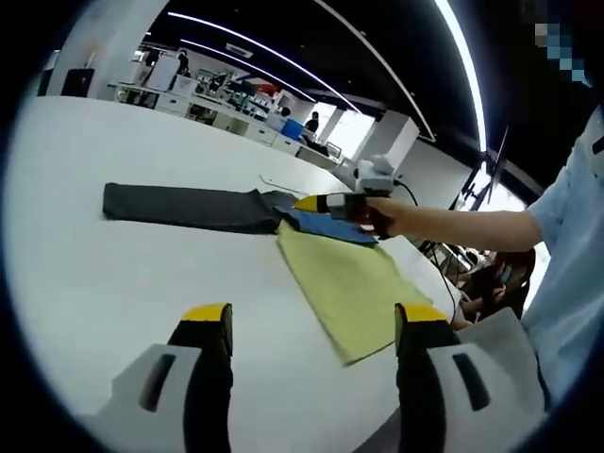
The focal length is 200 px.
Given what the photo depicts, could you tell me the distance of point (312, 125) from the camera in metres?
4.858

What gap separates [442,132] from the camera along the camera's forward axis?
368.4 centimetres

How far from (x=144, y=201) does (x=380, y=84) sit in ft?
15.368

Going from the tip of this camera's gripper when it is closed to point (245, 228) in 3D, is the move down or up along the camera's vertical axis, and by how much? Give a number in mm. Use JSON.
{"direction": "up", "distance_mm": 39}

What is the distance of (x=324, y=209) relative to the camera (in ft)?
1.162

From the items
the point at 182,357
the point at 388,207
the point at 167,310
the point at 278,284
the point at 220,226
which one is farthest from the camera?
the point at 388,207

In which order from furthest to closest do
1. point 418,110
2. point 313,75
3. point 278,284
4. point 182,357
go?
point 313,75 → point 418,110 → point 278,284 → point 182,357

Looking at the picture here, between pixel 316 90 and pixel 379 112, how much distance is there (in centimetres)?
252.9

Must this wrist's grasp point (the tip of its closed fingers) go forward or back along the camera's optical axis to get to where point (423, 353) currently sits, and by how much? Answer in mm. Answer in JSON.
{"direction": "back", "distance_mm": 64}

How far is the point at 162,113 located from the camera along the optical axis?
2.135 feet

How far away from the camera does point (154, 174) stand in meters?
0.280

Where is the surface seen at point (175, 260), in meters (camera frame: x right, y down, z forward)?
(-0.153, 0.043, 0.182)

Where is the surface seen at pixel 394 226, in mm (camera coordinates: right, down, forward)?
(144, 9, 327)

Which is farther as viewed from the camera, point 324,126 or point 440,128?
point 324,126

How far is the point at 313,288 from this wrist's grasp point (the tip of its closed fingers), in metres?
0.155

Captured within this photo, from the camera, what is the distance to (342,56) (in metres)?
2.991

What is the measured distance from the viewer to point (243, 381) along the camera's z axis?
0.118 meters

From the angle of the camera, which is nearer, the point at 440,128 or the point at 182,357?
the point at 182,357

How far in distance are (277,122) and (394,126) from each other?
2.982 m

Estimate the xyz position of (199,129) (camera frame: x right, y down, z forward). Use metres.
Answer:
(-0.483, -0.397, 0.694)

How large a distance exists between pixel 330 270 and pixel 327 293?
6.0cm

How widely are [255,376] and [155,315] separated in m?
0.102

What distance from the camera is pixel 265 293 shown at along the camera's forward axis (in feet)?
0.732

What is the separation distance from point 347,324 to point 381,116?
6.235 meters

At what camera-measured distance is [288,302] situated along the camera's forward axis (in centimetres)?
22.8

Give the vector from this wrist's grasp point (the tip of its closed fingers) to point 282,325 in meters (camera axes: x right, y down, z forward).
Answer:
(-0.029, 0.062, 0.070)
